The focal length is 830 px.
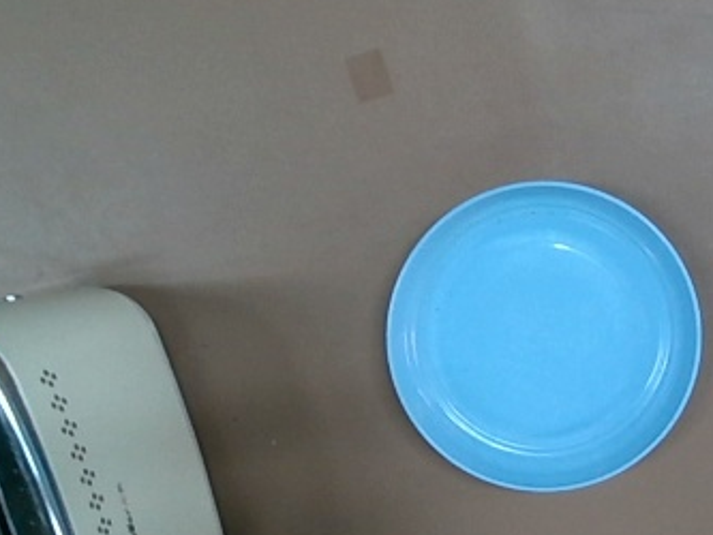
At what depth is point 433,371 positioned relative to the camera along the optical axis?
0.538 meters

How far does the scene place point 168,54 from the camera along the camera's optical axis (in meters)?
0.568

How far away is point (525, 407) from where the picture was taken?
20.94 inches

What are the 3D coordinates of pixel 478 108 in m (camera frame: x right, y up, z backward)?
(0.079, 0.103, -0.533)

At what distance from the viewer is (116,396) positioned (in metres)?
0.486

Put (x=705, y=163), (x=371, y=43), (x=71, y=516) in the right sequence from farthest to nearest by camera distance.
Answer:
(x=371, y=43), (x=705, y=163), (x=71, y=516)

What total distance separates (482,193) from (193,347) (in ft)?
0.723

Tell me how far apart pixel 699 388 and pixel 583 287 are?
4.08 inches

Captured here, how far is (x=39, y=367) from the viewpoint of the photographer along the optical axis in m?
0.432

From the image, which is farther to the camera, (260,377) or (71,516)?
(260,377)

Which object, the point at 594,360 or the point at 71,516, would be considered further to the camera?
the point at 594,360

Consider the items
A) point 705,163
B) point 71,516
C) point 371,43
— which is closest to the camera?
point 71,516

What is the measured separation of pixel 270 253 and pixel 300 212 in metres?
0.034

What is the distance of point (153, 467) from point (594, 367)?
0.275 meters

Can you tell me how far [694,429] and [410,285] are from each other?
0.212 meters

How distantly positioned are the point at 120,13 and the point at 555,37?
28.1 cm

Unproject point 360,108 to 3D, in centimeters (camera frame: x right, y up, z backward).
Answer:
(0.4, 10.3, -54.7)

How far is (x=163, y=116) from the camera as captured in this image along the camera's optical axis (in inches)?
22.51

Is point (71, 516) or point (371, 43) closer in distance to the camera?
point (71, 516)

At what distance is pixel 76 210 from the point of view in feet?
1.926

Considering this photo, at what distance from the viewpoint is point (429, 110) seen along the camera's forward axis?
21.22 inches

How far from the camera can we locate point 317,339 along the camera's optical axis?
1.846 ft

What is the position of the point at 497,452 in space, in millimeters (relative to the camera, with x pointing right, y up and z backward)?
(93, -122, -534)
